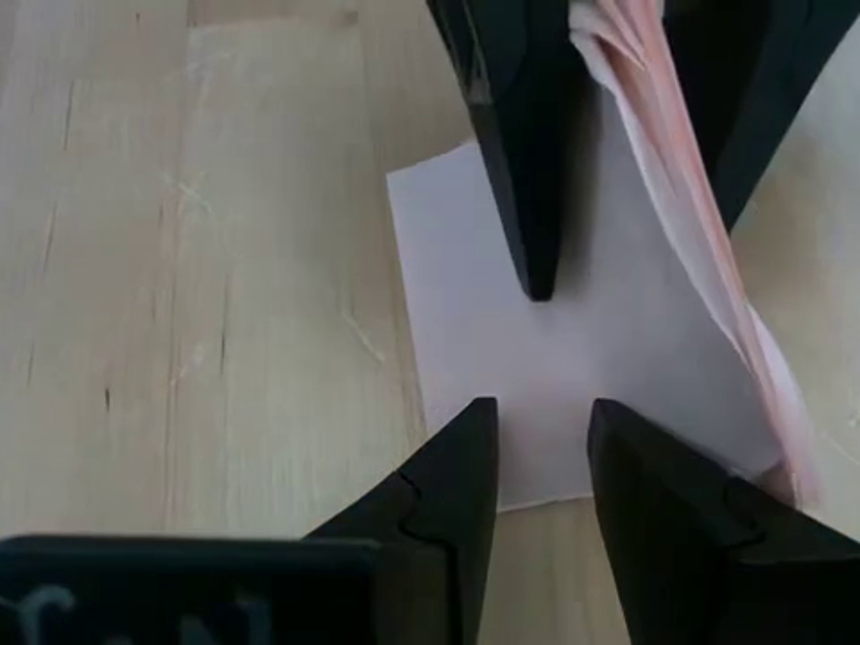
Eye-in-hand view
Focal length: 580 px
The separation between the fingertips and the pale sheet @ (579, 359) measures 0.7 in.
